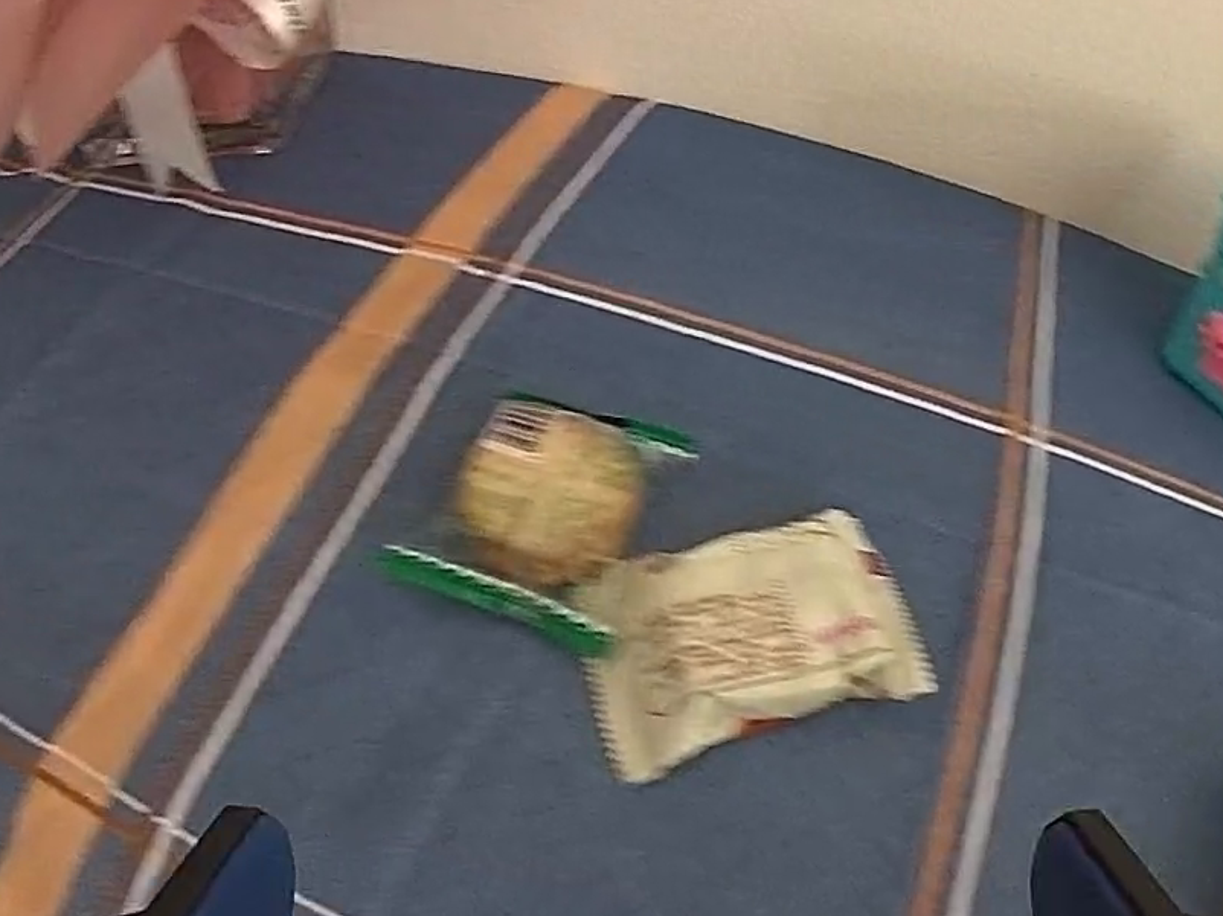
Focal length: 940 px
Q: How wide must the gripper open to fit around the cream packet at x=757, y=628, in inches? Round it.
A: 2 inches
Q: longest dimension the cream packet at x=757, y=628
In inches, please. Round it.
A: 3 inches
